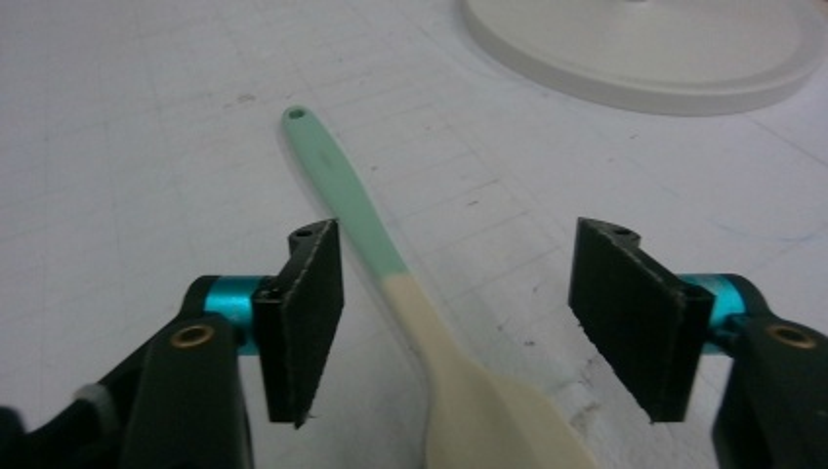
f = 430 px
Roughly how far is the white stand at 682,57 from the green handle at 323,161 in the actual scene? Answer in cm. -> 18.8cm
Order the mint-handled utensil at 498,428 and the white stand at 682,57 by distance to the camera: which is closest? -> the mint-handled utensil
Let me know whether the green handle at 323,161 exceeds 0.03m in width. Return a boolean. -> false
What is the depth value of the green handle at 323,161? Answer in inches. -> 6.9in
